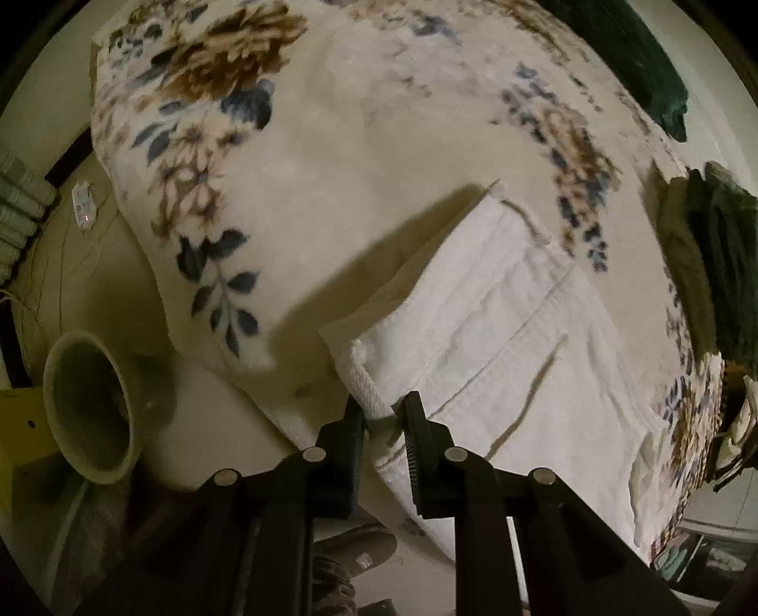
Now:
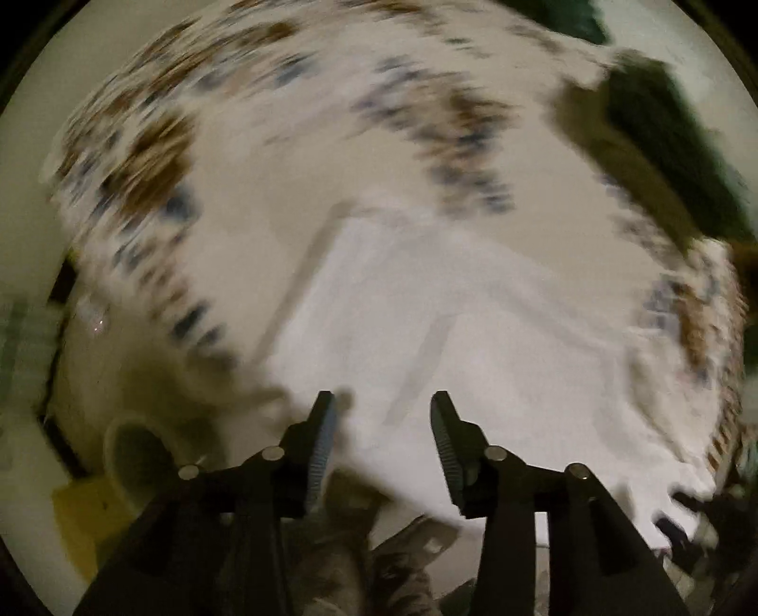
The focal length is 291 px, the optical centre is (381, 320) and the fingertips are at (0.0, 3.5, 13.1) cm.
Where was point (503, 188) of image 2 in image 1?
[602, 246]
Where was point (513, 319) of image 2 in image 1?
[592, 379]
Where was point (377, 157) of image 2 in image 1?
[510, 156]
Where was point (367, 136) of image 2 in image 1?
[502, 129]
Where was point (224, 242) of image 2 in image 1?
[300, 167]
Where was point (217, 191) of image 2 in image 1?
[309, 105]
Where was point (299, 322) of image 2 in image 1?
[411, 302]
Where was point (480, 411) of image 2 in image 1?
[541, 461]
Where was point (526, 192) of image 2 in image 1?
[616, 257]
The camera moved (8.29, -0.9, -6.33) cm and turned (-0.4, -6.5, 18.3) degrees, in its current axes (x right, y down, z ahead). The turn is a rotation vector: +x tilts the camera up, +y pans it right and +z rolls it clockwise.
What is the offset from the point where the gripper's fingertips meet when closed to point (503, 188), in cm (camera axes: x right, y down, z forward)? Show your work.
Match in image 1: (602, 246)
Lens distortion: too large to triangulate
Depth ≈ 24.1 cm
Right of the camera ≈ 11.7 cm
Down from the camera ≈ -12.7 cm
From the fingertips = (right, down, depth) - fingertips = (11.7, -12.7, 24.1) - (0.0, 3.5, 13.1) = (11.7, -16.2, 11.0) cm
Between the fingers? no
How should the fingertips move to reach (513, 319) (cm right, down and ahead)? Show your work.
Match in image 1: (592, 379)
Lens distortion: too large to triangulate
Depth ≈ 23.1 cm
Right of the camera ≈ 11.3 cm
Down from the camera ≈ -0.1 cm
From the fingertips = (right, down, depth) - fingertips = (11.3, -0.1, 23.1) - (0.0, 3.5, 13.1) = (11.3, -3.6, 10.0) cm
Between the fingers? no
